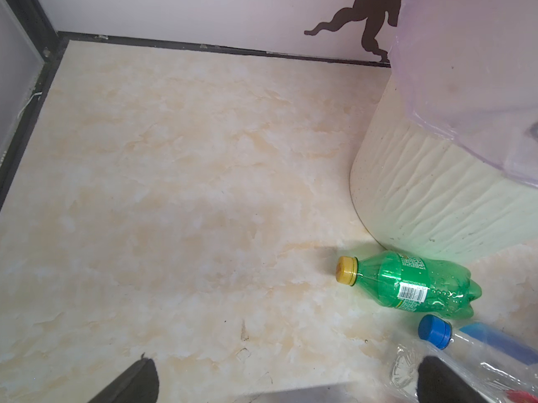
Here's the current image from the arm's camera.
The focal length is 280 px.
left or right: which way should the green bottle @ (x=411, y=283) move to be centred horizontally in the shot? left
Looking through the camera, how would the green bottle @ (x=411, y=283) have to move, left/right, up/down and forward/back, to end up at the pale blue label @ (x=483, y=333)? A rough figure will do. right by 4 inches / down by 2 inches / forward by 1 inch
